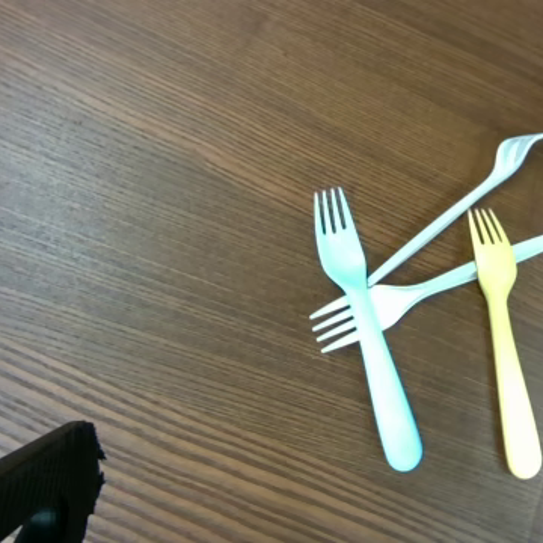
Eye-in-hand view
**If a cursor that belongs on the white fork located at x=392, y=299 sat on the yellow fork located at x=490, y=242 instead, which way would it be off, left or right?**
right

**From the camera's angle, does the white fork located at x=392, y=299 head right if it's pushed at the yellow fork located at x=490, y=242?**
yes

